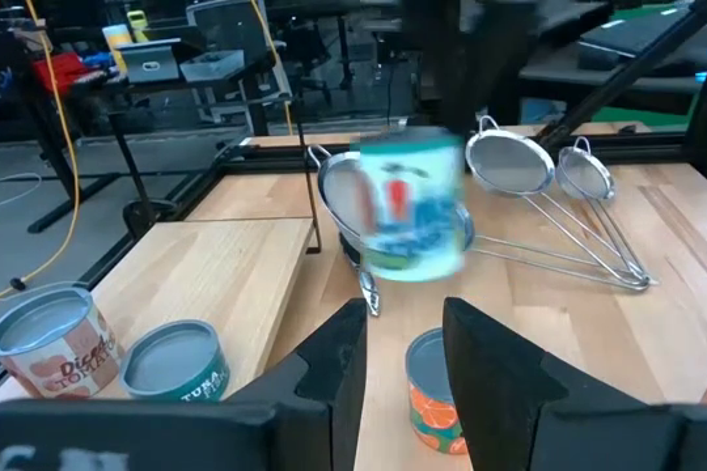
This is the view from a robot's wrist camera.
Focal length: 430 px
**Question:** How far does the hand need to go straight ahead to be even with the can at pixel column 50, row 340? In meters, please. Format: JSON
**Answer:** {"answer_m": 0.134}

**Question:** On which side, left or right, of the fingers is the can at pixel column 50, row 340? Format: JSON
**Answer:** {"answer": "left"}

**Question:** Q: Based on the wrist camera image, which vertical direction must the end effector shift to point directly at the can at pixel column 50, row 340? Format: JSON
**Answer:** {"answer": "down"}

